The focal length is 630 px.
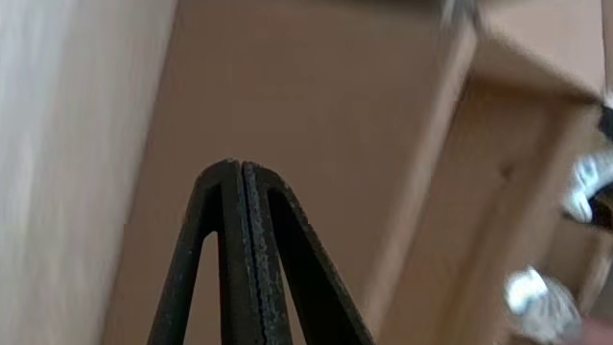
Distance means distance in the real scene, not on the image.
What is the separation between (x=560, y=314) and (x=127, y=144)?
85.8cm

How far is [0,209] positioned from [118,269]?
8.0 centimetres

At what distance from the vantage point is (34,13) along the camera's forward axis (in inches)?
8.62

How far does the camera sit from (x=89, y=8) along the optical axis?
243 mm

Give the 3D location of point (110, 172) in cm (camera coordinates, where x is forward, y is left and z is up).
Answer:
(27.3, 8.9, 0.0)

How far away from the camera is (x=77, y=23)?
0.238 metres

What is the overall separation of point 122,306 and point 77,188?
71 millimetres

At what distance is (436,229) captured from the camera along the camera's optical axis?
0.503 meters

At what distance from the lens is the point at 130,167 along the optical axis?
11.21 inches

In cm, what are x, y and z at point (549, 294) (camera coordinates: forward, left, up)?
(97.7, -34.5, -17.9)

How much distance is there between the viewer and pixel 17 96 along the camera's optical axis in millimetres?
219

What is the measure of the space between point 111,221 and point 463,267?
0.982 feet

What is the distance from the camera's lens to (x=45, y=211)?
243 mm

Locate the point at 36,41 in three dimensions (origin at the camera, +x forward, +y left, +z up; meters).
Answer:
(0.222, 0.101, 0.050)

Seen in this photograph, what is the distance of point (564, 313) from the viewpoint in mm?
980

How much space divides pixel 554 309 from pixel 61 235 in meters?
0.870

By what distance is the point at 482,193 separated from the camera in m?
0.489
